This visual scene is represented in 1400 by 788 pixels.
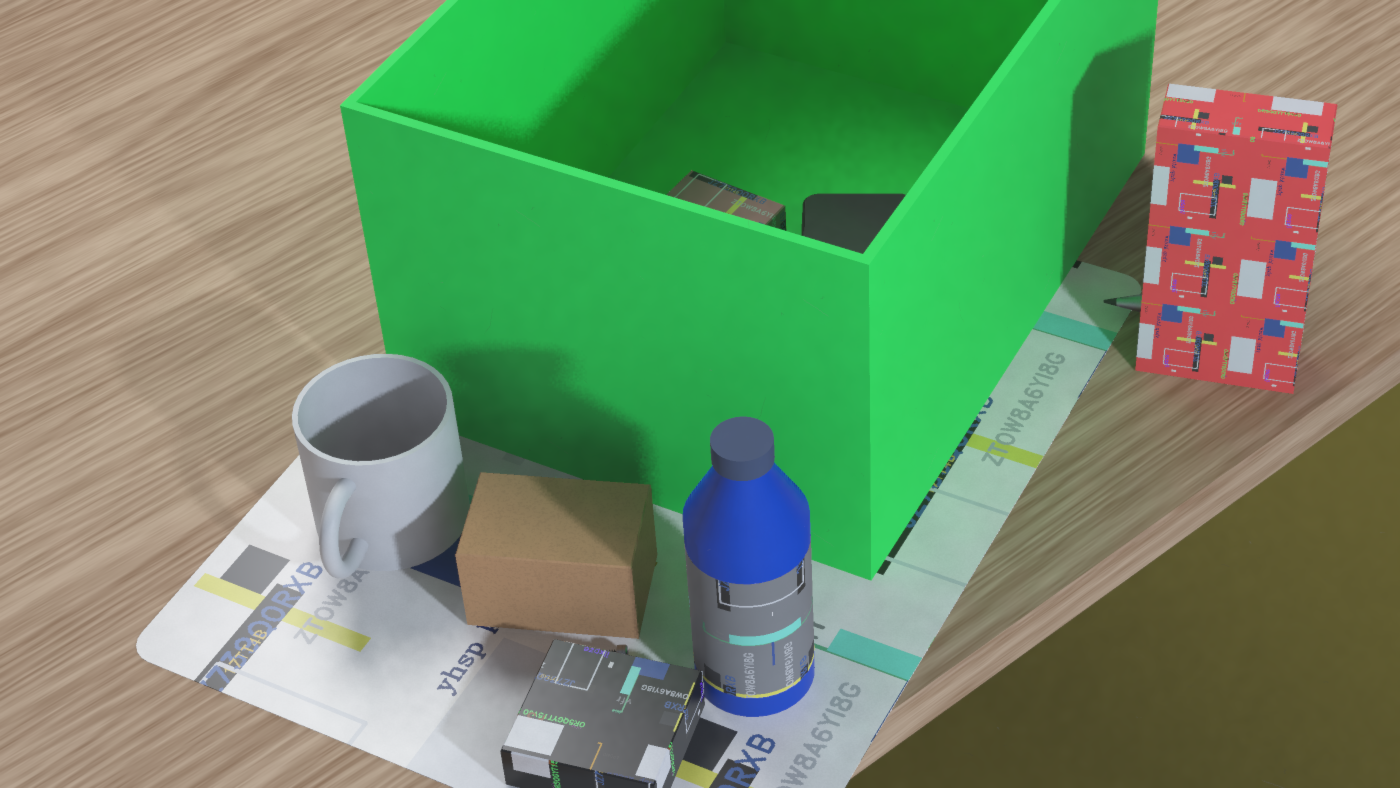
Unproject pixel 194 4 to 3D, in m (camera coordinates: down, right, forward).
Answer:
(-0.271, -0.352, 1.765)

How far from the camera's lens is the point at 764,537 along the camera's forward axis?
1196 mm

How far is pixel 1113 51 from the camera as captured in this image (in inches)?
57.33

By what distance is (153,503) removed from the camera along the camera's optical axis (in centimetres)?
141.1

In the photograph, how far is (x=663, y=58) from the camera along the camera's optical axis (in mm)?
1616

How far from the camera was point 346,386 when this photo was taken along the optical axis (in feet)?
4.512

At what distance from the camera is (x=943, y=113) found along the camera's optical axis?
162.5 cm

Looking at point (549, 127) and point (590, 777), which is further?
point (549, 127)

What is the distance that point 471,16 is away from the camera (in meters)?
1.383

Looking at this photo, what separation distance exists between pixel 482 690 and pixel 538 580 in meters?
0.063

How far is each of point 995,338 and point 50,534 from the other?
0.534 m

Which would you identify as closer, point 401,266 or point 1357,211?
point 401,266

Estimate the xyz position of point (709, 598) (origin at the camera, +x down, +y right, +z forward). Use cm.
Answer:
(9.9, 0.5, 122.6)

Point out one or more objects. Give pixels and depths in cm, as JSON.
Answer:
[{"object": "box", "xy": [1232, 235], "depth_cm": 136.2}]

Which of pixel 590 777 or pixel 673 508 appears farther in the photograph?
pixel 673 508

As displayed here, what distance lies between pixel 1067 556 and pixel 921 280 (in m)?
0.185

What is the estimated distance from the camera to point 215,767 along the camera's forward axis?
50.11 inches

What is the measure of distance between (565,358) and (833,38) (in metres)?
0.400
